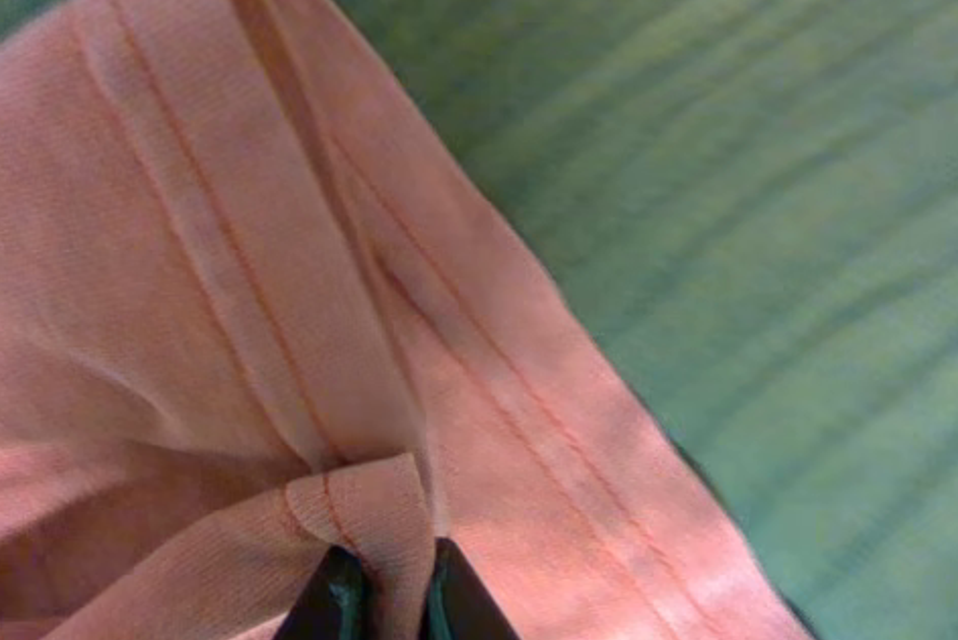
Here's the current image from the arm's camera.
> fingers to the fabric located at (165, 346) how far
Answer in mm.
49
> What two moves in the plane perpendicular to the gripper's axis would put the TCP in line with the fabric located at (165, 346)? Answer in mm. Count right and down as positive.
[-33, -31]
